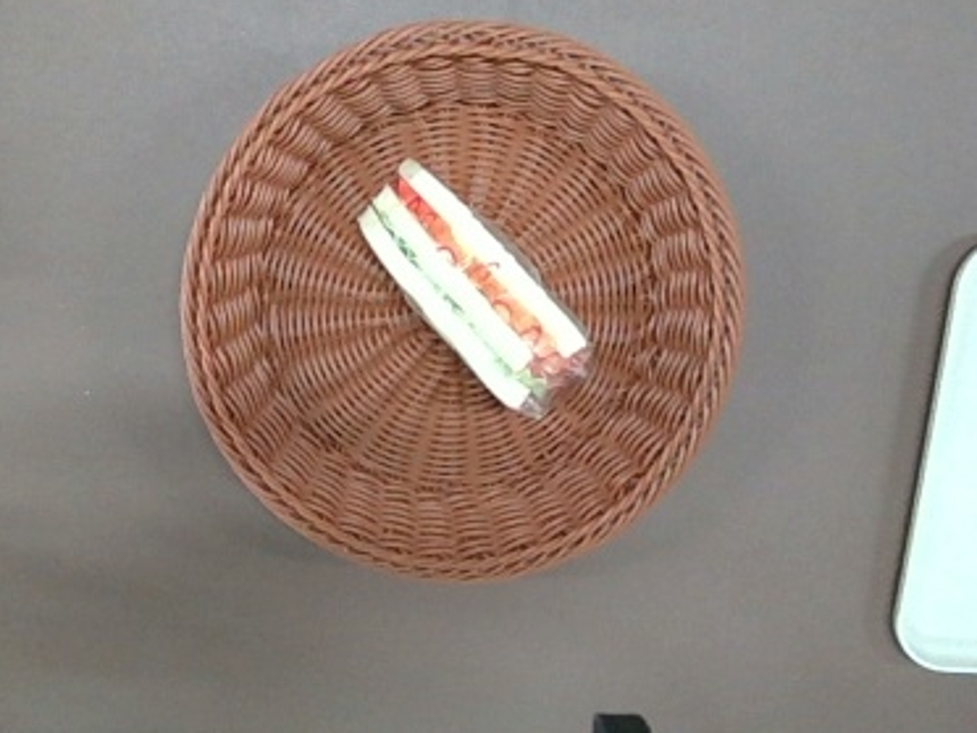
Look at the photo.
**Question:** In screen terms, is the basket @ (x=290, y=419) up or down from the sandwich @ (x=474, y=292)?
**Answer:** down

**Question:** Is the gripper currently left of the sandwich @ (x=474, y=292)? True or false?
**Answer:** true

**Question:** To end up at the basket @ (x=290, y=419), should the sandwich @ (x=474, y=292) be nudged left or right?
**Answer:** left

